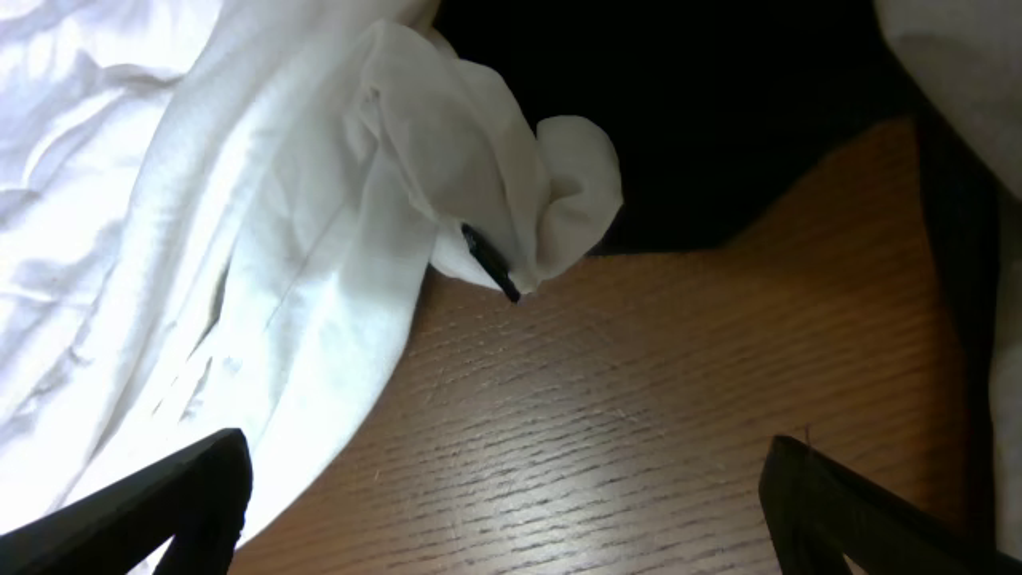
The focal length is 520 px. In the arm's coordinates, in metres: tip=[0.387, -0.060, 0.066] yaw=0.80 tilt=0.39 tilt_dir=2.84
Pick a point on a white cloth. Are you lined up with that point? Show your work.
White cloth: at (345, 142)
Where the gripper would land: (549, 373)
Gap right in the image ≈ -0.046 m
Gap up in the image ≈ 0.067 m
Image right, in the arm's axes = (cos(yaw), sin(yaw)) = (cos(0.80), sin(0.80)) = (0.697, 0.717)
Image up, in the arm's axes = (-sin(yaw), cos(yaw)) = (-0.717, 0.697)
Move = gap right × image right + gap up × image up = -0.046 × (0.697, 0.717) + 0.067 × (-0.717, 0.697) = (-0.080, 0.014) m
New position = tip + move = (0.387, -0.060) + (-0.080, 0.014) = (0.307, -0.046) m
Length of the move = √((-0.080)² + 0.014²) = 0.081 m
Lined up (within 0.02 m)? 0.081 ≥ 0.02, so no
